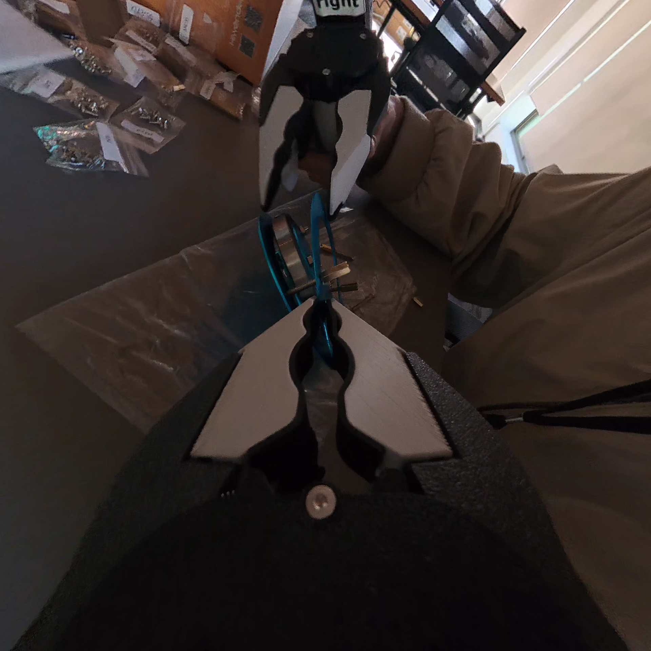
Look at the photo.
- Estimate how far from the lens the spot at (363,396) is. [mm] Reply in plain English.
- The spot at (363,396) sits about 78 mm away.
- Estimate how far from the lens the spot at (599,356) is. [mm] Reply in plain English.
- The spot at (599,356) sits about 252 mm away.
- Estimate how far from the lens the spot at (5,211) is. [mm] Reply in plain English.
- The spot at (5,211) sits about 161 mm away.
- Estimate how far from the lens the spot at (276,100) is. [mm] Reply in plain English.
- The spot at (276,100) sits about 211 mm away.
